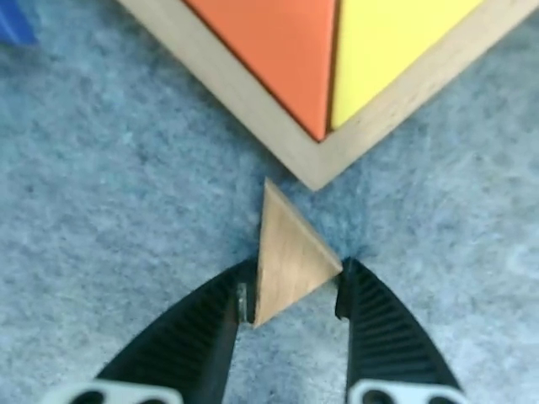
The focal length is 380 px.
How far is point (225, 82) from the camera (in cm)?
8.6
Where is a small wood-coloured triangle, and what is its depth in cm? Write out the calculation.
Position in the image: (285, 252)
Edge pixels: (259, 252), (337, 258)
Size in pixels = √((337 − 259)² + (258 − 252)²) = 78 px
True size ≈ 2.3 cm
Depth = focal length × true size / size in pixels = 380 × 2.3 / 78 = 11.2 cm
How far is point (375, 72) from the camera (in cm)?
8.3
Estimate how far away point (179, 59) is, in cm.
8.4
